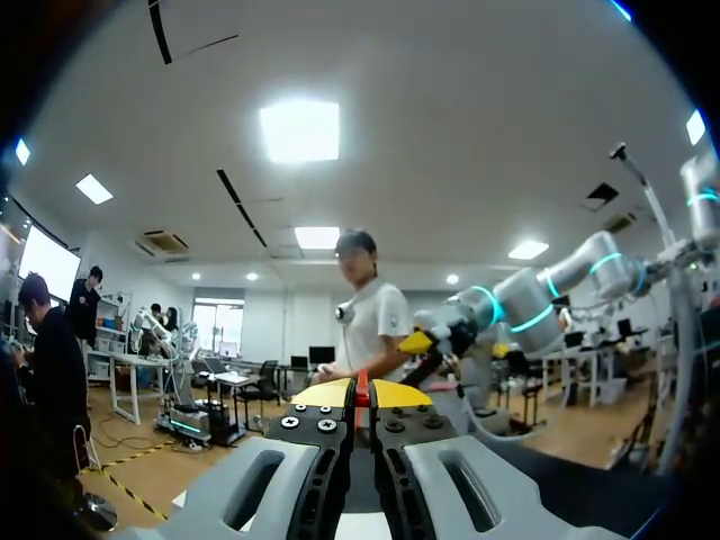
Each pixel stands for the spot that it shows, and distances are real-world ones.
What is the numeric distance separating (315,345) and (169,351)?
2.916 metres

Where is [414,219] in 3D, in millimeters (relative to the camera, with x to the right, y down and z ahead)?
(608, -717, 2846)

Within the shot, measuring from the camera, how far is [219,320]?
438.1cm

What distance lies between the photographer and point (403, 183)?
223.2 cm

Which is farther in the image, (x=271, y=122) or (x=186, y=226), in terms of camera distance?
(x=186, y=226)

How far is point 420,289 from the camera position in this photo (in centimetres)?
475.7

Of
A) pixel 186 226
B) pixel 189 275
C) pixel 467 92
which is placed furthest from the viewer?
pixel 189 275

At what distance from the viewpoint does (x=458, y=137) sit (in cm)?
163.0

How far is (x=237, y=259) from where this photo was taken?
3686 mm

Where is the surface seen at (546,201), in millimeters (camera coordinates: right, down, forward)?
(2314, -974, 2291)

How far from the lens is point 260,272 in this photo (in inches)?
161.88

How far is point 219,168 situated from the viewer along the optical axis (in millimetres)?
1755

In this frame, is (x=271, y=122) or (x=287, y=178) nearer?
(x=271, y=122)

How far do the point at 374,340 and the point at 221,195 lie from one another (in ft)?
7.580

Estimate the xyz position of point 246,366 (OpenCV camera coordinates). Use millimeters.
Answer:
(-2360, 1763, 4113)

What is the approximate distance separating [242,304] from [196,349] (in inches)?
87.42

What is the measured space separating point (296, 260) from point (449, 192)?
2.582m

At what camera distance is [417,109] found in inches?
55.26

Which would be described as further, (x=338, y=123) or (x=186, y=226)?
(x=186, y=226)

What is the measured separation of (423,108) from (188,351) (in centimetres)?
349.3

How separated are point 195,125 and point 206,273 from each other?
3511 millimetres

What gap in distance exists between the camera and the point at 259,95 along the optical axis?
1163 millimetres

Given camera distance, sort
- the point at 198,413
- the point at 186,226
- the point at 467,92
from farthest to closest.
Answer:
the point at 186,226 > the point at 198,413 > the point at 467,92
